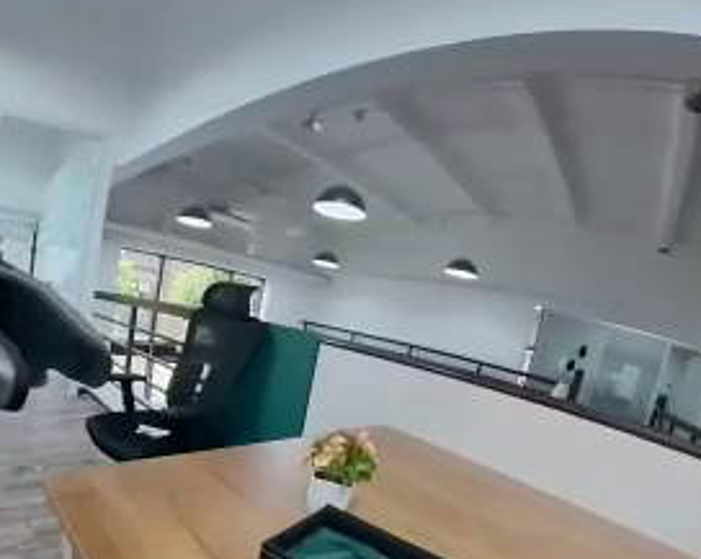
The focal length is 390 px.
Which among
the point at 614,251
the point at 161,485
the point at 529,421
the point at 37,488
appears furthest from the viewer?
the point at 614,251

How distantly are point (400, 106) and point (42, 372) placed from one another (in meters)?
4.563

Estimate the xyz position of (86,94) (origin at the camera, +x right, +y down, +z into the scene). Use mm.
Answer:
(-2188, -1777, 3060)

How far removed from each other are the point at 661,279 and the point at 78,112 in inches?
282.21

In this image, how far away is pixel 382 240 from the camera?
6.946 m

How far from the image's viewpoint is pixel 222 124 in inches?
99.80

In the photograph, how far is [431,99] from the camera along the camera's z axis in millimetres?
4212

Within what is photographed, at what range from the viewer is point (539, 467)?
3.086 feet

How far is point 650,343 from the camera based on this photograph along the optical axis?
16.936 ft

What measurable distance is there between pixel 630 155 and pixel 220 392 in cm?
495.4

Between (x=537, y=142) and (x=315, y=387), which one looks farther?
(x=537, y=142)

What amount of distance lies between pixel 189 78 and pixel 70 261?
1940 millimetres

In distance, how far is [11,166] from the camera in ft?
10.939

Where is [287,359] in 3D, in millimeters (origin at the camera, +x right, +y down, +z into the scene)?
(-264, 327, 1605)

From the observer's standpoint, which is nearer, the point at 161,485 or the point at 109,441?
the point at 161,485

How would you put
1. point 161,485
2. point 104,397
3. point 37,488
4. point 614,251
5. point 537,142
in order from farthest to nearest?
point 614,251, point 537,142, point 104,397, point 37,488, point 161,485

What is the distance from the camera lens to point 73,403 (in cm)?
284.8

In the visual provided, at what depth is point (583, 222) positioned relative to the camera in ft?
19.300

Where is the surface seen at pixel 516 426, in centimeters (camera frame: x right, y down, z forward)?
(48.1, 38.7, 101.3)

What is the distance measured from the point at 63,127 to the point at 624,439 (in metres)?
4.135

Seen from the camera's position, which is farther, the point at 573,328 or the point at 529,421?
the point at 573,328

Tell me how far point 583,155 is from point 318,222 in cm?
391.9

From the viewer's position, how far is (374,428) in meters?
1.189
